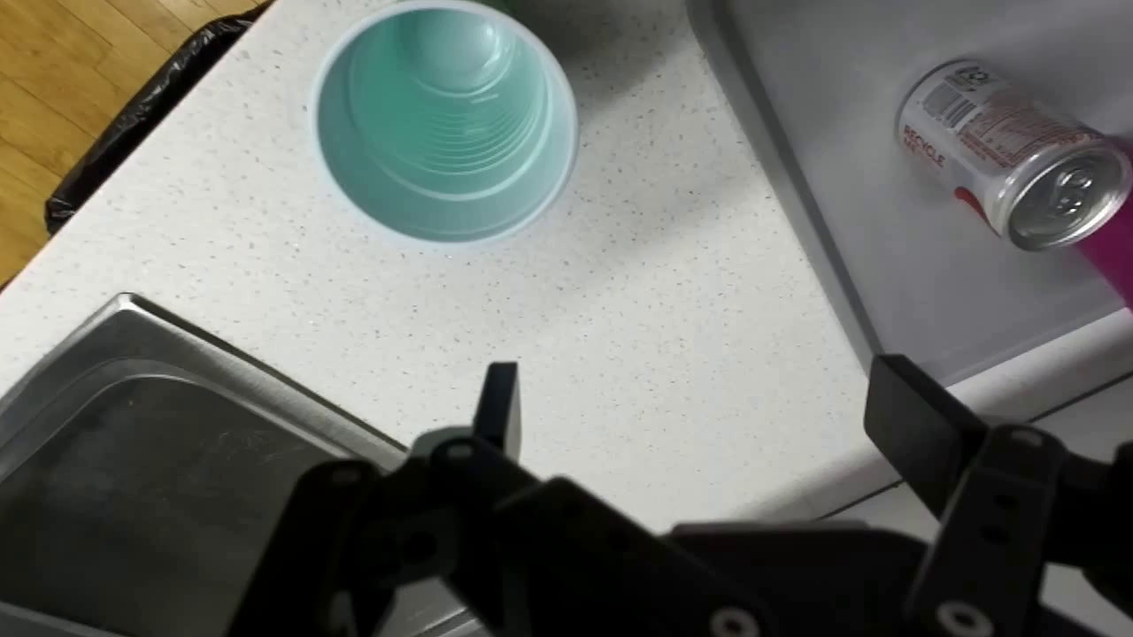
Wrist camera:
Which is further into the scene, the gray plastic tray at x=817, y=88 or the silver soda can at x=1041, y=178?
the gray plastic tray
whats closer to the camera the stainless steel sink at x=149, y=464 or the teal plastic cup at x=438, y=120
the teal plastic cup
